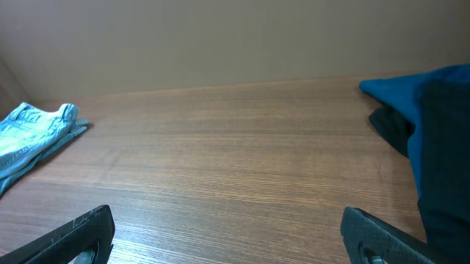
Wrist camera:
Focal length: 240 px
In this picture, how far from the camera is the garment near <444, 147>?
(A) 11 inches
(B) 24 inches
A
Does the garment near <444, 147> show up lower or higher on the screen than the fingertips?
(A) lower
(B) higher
B
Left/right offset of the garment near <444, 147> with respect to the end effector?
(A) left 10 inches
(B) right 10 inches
B
